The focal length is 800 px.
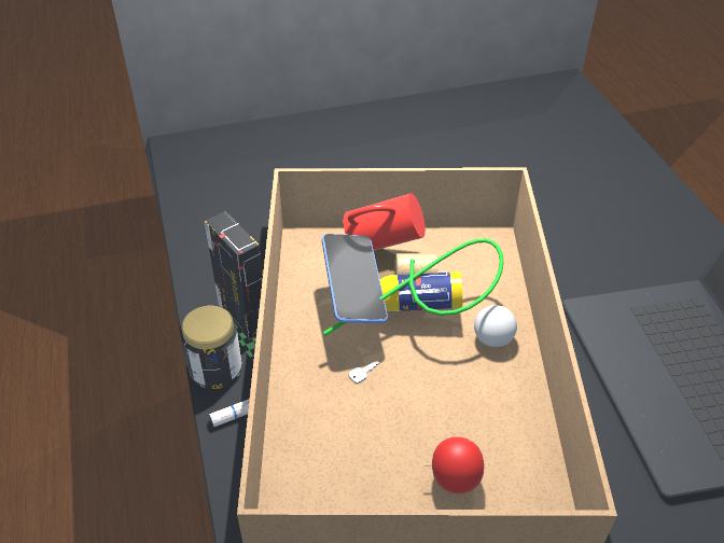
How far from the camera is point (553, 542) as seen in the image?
0.888 meters

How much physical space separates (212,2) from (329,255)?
54.8cm

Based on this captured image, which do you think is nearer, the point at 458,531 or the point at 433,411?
the point at 458,531

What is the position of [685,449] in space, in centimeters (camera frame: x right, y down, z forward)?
(41.3, 22.7, 103.2)

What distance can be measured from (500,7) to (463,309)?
2.431ft

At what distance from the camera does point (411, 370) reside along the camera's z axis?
113.0 cm

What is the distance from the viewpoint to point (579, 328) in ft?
3.862

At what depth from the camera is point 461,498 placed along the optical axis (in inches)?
38.90

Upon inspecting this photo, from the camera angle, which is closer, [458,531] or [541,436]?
[458,531]

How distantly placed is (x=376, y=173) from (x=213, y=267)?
0.305 meters

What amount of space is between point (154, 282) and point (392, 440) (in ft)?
4.914

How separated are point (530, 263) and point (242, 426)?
1.620 ft

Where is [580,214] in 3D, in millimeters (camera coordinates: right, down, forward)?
(373, -97, 1377)

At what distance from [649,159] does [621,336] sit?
0.467m

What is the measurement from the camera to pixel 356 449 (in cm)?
103.5

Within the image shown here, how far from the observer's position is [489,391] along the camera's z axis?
43.49 inches

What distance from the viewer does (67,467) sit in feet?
6.317

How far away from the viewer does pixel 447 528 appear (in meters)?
0.864

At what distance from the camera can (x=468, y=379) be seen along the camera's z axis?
1.119m

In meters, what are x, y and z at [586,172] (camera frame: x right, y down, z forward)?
(0.407, -0.179, 1.460)
